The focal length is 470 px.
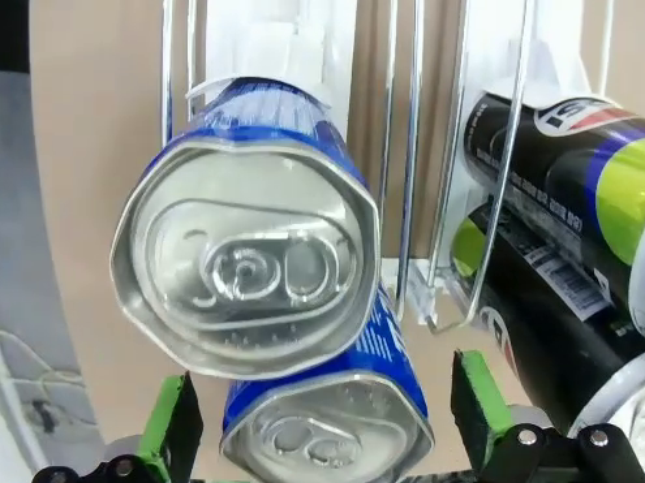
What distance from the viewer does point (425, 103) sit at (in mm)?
215

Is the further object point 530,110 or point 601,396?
point 530,110

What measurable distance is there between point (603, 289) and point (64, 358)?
1.536 m

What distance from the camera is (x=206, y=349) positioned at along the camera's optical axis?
8.8cm

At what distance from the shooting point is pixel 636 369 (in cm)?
11.0

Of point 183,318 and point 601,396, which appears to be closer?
point 183,318

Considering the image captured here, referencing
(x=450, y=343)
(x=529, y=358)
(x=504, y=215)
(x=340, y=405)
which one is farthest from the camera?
(x=450, y=343)

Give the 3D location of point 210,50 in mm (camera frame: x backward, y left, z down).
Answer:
(-195, 50, -85)

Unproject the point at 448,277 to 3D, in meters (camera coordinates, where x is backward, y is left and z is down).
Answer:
(-0.242, -0.066, 0.019)

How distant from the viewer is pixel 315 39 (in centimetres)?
19.6

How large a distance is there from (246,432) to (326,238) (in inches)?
2.13

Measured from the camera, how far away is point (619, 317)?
4.96 inches

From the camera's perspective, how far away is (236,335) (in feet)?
0.287

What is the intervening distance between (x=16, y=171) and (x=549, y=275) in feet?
4.272

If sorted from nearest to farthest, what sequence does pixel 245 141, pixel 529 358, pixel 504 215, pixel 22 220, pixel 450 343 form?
pixel 245 141 < pixel 529 358 < pixel 504 215 < pixel 450 343 < pixel 22 220

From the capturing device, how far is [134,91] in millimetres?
203

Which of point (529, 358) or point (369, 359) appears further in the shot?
point (529, 358)

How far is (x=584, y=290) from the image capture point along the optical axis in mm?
142

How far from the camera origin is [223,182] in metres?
0.080

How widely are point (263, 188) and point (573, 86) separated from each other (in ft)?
0.677

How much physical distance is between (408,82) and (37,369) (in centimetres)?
156.4

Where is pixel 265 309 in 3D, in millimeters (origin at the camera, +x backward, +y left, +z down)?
(-86, 10, 13)
